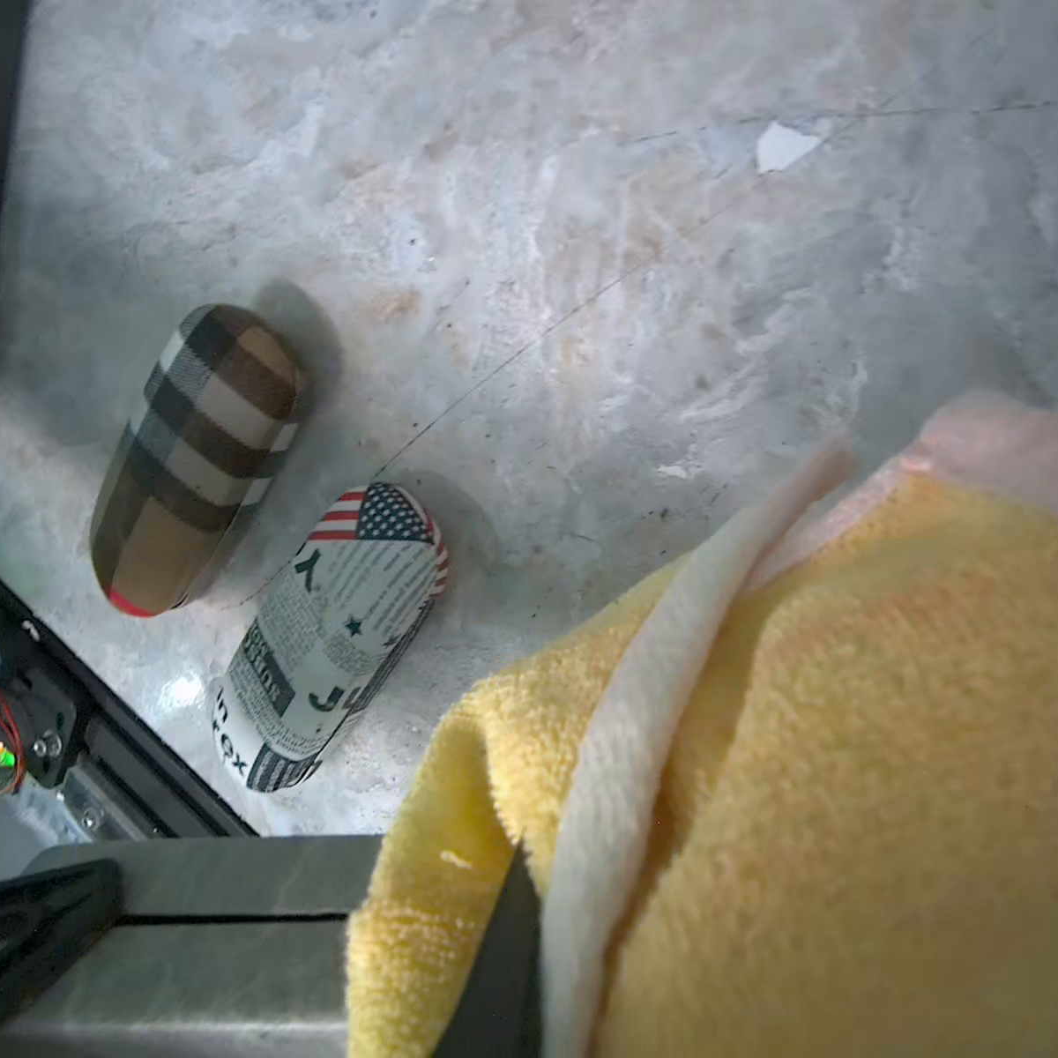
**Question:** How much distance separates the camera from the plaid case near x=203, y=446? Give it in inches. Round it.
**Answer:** 10 inches

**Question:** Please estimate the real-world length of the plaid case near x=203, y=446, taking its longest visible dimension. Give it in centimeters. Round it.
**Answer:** 16 centimeters

